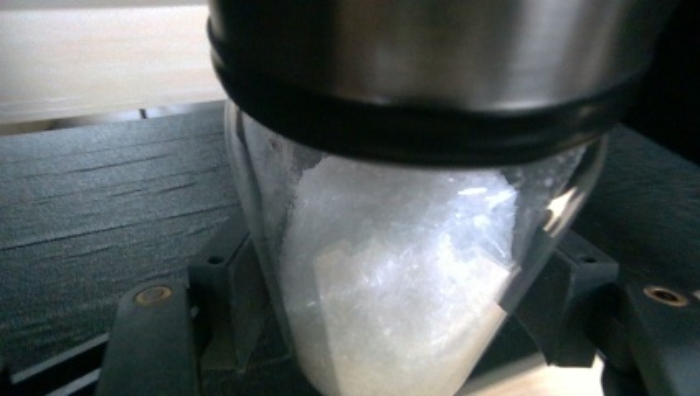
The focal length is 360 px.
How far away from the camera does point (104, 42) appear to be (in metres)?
1.135

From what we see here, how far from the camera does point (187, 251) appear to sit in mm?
193

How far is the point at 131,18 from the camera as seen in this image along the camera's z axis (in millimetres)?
1139
